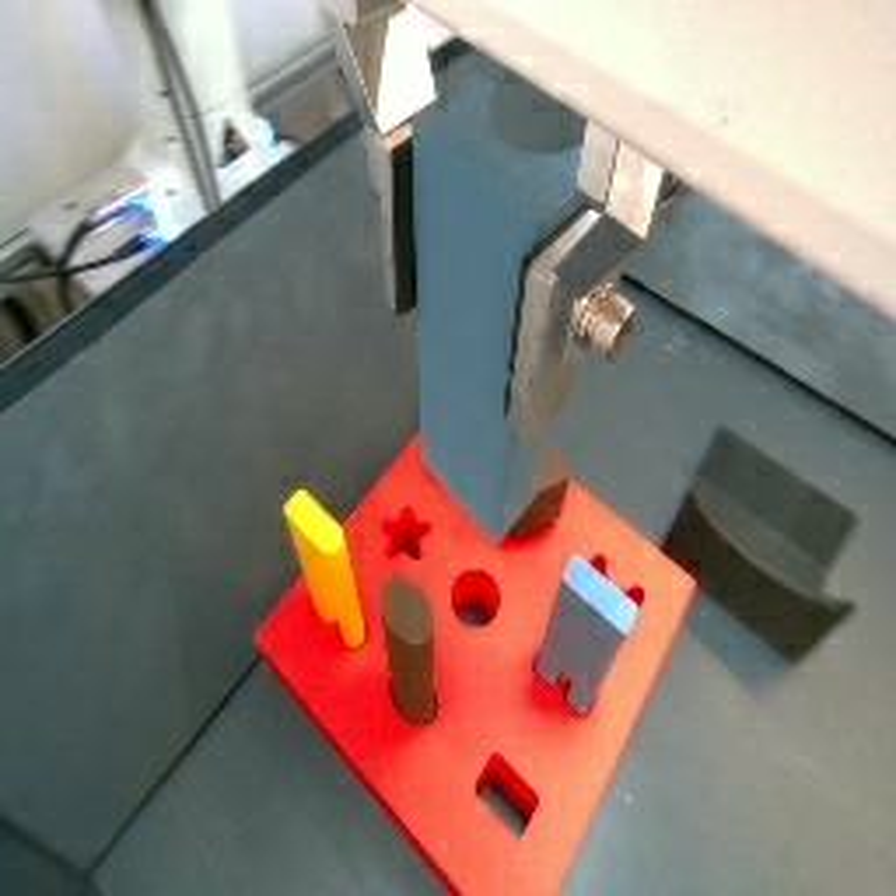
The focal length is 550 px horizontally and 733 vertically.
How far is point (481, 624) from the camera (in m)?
0.433
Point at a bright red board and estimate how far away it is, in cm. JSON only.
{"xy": [491, 694], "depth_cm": 36.8}
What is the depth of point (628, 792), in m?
0.385
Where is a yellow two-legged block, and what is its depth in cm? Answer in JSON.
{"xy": [323, 547], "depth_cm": 30.5}
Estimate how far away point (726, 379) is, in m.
0.565
